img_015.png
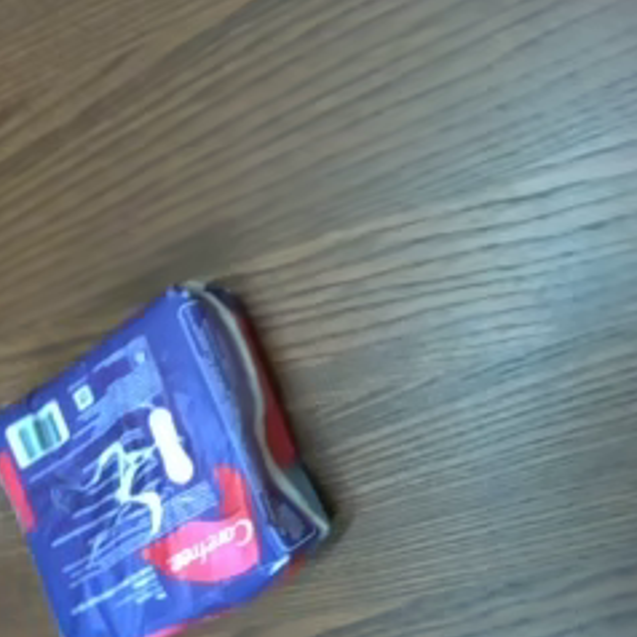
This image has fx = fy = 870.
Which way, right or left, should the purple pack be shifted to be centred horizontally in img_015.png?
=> Right
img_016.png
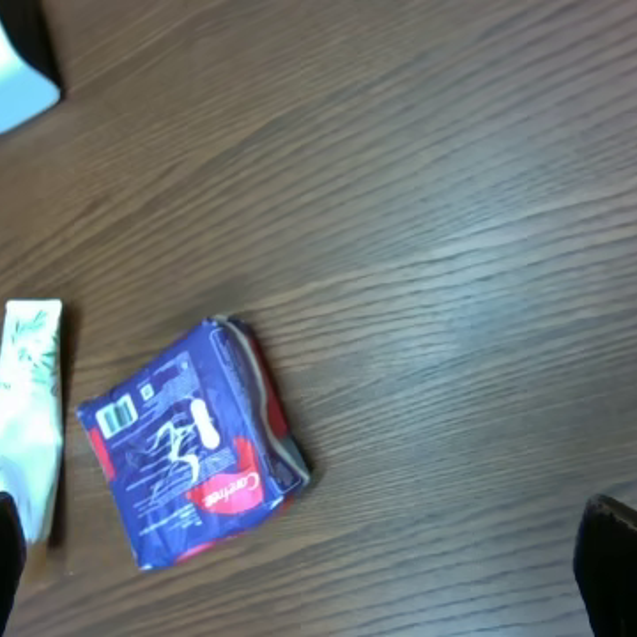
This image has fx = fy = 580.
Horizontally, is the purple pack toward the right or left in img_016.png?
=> Left
